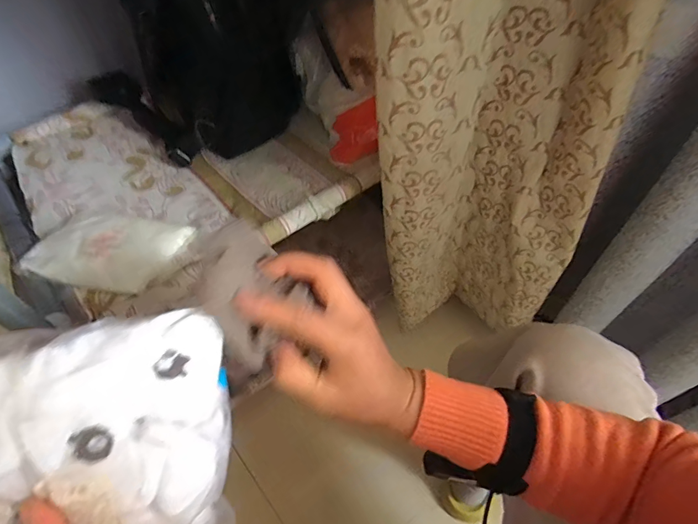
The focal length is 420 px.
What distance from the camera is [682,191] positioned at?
44.0cm

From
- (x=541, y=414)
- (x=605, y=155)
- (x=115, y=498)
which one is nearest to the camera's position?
(x=115, y=498)

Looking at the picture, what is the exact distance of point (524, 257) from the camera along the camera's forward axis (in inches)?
24.46

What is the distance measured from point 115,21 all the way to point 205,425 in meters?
0.670

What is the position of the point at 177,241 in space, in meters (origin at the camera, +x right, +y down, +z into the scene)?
(-0.205, -0.024, 0.498)

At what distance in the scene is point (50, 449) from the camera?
23.0cm

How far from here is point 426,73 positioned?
0.365 metres

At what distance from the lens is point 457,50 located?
14.49 inches

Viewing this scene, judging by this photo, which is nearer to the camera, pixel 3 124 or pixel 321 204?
pixel 321 204

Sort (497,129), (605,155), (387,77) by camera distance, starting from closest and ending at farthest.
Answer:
1. (387,77)
2. (605,155)
3. (497,129)

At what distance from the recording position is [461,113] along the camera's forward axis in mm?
426

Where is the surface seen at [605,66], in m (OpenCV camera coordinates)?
(0.239, -0.182, 0.390)

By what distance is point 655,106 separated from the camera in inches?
18.70

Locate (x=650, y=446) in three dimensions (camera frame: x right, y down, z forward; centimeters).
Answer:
(20.7, 12.6, 28.7)

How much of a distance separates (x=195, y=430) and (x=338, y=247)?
0.727m

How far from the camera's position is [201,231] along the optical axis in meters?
0.531

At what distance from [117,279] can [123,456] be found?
0.266 meters

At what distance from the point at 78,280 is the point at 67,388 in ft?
0.864

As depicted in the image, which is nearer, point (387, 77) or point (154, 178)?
point (387, 77)

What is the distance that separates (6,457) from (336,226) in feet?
2.692

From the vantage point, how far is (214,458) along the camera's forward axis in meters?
0.259

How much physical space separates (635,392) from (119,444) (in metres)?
0.408

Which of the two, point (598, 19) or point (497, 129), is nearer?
point (598, 19)
